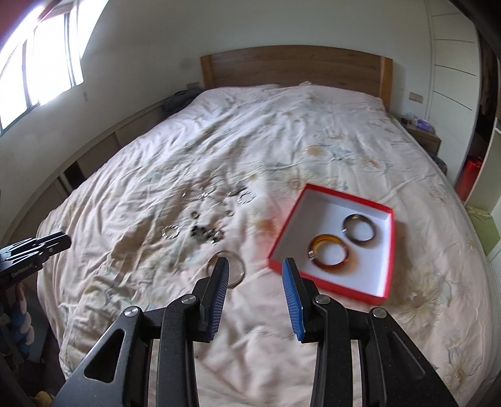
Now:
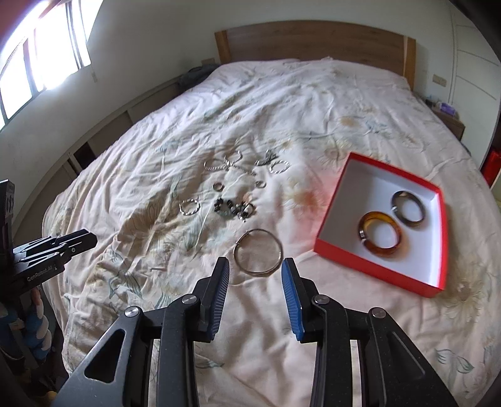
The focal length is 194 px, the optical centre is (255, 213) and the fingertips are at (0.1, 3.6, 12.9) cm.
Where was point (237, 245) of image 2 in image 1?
[208, 264]
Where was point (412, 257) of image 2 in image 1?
[359, 272]
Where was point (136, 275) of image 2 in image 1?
[128, 287]
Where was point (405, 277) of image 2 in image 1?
[349, 289]
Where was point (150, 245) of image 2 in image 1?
[138, 263]
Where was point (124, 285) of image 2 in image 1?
[118, 295]
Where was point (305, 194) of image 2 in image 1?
[265, 221]
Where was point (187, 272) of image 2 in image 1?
[169, 285]
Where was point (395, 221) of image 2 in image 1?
[344, 241]
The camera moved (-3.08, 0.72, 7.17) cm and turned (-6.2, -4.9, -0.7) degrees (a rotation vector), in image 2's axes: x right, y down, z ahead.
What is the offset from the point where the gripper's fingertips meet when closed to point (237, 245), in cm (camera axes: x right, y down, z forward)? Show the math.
In image 1: (208, 264)
Lens distortion: too large to triangulate
Depth by eye ≈ 28.2 cm
Right of the camera = (x - centre x) * depth / focal length = (237 - 255) * 28.2 / 194 = -2.6 cm
Down from the camera = (y - centre y) * depth / focal length = (245 - 213) * 28.2 / 194 = 4.7 cm
From the fingertips = (right, down, depth) - fingertips = (-2.6, 4.7, 28.2) - (0.1, 3.6, 12.9) = (-2.7, 1.1, 15.3) cm
Between the fingers? no
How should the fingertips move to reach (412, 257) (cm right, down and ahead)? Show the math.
In image 1: (359, 272)
Lens distortion: too large to triangulate
Depth by eye ≈ 21.6 cm
Right of the camera ≈ 23.8 cm
Down from the camera ≈ 6.7 cm
From the fingertips = (right, down, depth) - fingertips = (23.8, 6.7, 21.6) - (0.1, 3.6, 12.9) = (23.7, 3.1, 8.7) cm
Between the fingers? no
